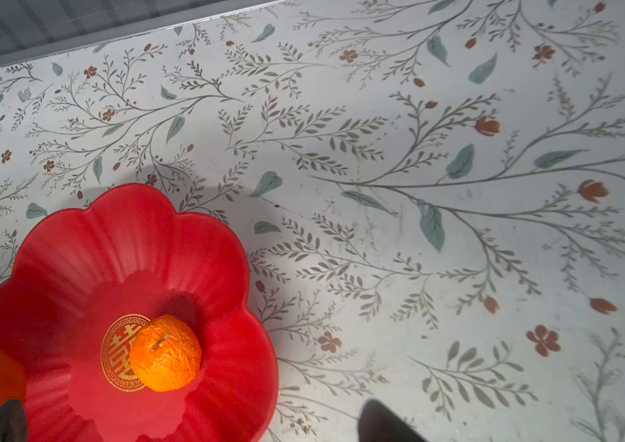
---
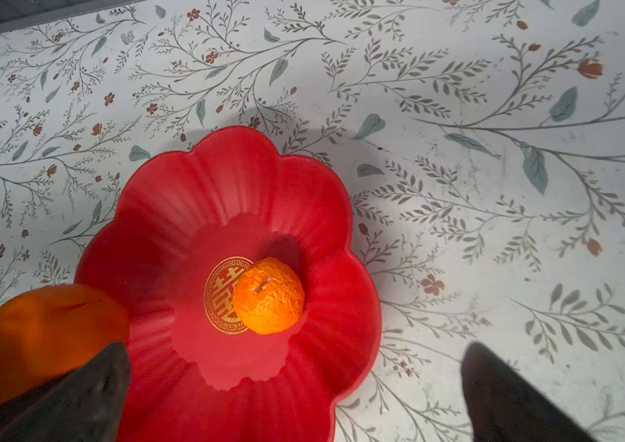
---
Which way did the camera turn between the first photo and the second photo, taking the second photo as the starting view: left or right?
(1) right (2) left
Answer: (1)
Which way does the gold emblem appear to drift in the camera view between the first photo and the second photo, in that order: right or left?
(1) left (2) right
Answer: (2)
